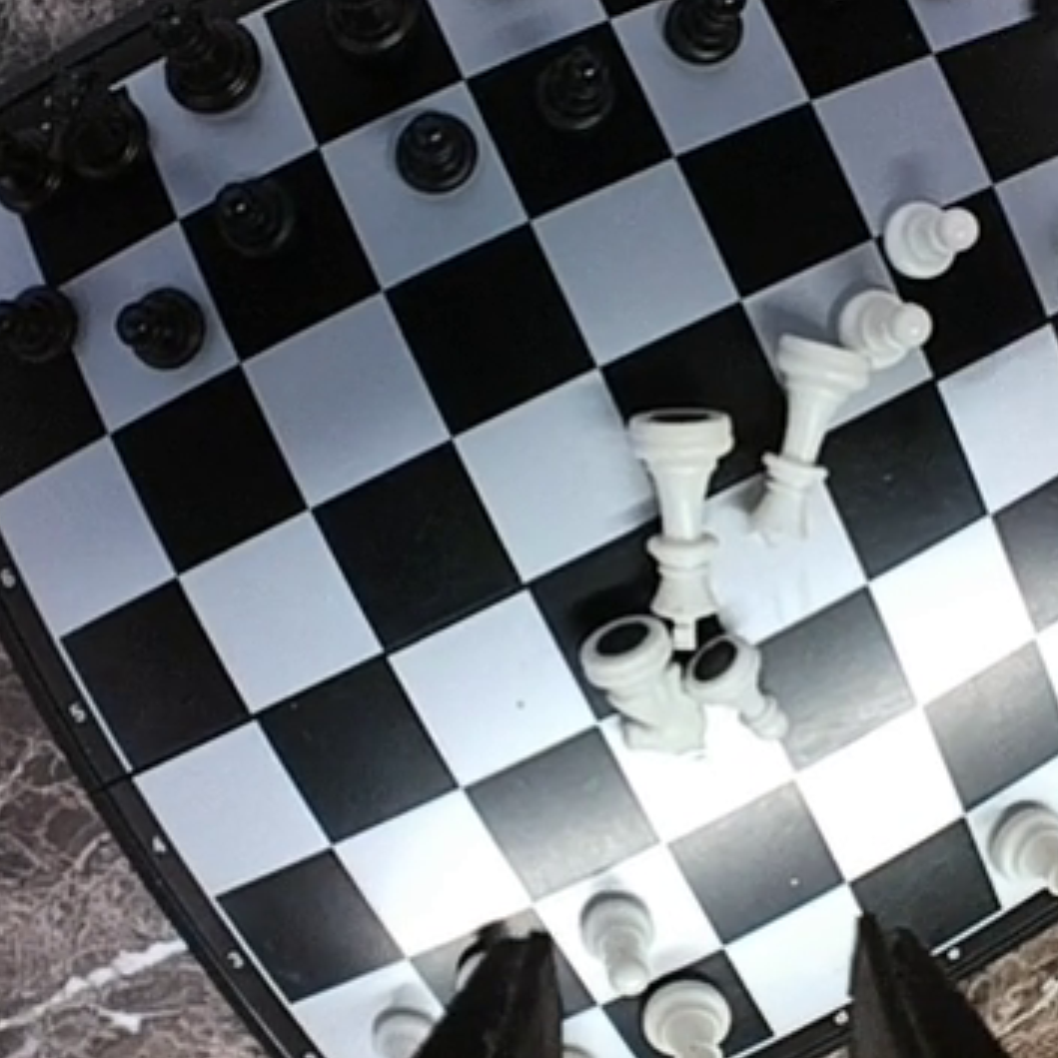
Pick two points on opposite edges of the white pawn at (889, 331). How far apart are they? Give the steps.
True span ~ 1.7 cm
Edges: (847, 300), (914, 350)
Span in pixels = sqrt((914 - 847)**2 + (350 - 300)**2) = 84 px
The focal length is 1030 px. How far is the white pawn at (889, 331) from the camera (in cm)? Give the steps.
Distance = focal length * true span / span in pixels = 1030 * 1.7 / 84 = 20.8 cm
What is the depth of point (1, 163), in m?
0.15
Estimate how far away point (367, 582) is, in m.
0.19
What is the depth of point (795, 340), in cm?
19.2
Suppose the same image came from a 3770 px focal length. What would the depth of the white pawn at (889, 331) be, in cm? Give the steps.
Distance = focal length * true span / span in pixels = 3770 * 1.7 / 84 = 76.3 cm
